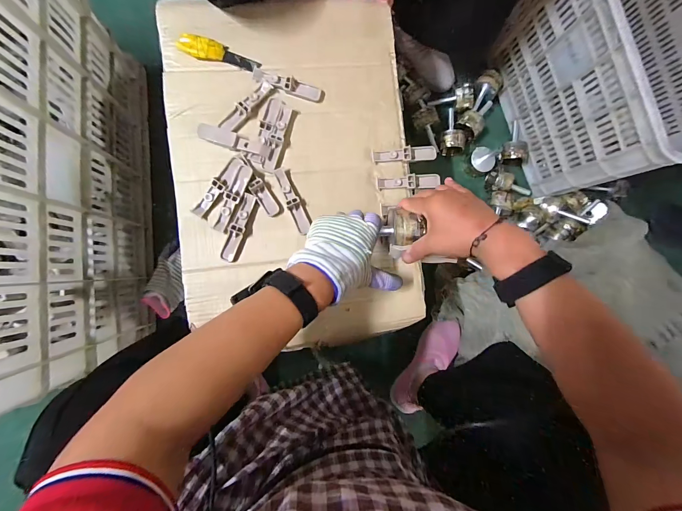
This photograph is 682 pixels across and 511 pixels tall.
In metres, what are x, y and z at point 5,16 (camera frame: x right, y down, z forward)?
(-0.405, -0.288, 0.364)

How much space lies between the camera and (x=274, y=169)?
43.8 centimetres

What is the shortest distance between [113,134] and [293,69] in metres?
0.396

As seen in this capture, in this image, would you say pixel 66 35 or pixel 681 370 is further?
pixel 681 370

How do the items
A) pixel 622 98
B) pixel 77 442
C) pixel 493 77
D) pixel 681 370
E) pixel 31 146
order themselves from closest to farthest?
pixel 77 442 → pixel 31 146 → pixel 622 98 → pixel 681 370 → pixel 493 77

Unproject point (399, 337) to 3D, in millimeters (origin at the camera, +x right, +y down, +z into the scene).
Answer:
(138, 192, 708)

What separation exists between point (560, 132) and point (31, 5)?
0.942 meters

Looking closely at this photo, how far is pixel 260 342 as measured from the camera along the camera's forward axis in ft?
0.834

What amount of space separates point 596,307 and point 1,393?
60.5 cm

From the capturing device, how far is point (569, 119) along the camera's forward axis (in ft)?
2.098

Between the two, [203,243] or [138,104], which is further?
[138,104]

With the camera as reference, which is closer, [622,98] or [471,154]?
[622,98]

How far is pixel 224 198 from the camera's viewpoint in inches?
16.54

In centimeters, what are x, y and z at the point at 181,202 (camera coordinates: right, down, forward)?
(-22.1, -7.4, 42.0)

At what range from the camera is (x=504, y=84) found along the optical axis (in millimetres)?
765

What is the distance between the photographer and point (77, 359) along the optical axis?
463 millimetres

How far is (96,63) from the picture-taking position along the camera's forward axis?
53.8 centimetres

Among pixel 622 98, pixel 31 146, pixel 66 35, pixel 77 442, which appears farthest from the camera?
pixel 622 98

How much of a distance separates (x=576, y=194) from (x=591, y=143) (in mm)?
176

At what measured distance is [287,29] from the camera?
45.5 cm

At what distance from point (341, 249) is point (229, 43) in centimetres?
35.2

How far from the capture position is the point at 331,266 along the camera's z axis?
33.2cm

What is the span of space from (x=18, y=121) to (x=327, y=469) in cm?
57.2
